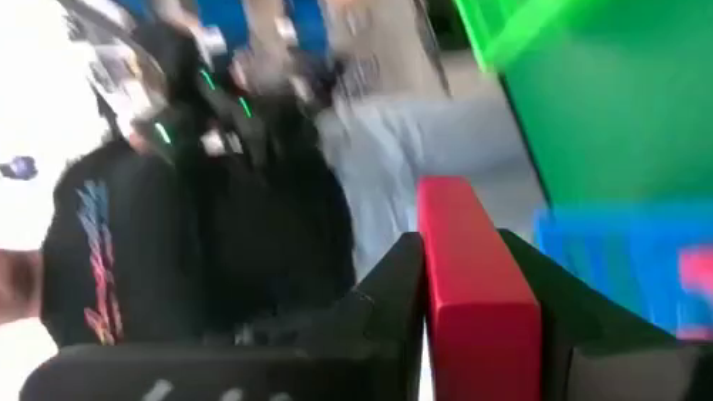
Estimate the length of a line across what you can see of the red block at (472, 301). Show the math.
True size ≈ 1.5 cm
Edge pixels: (430, 306), (532, 296)
Apparent size = √((532 - 430)² + (306 - 296)²) = 102 px
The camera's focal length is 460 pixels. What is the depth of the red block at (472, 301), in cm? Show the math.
Depth = focal length × true size / apparent size = 460 × 1.5 / 102 = 6.8 cm
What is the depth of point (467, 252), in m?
0.086
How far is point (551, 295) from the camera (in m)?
0.072
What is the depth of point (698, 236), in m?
0.185
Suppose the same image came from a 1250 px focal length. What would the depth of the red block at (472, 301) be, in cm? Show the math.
Depth = focal length × true size / apparent size = 1250 × 1.5 / 102 = 18.4 cm
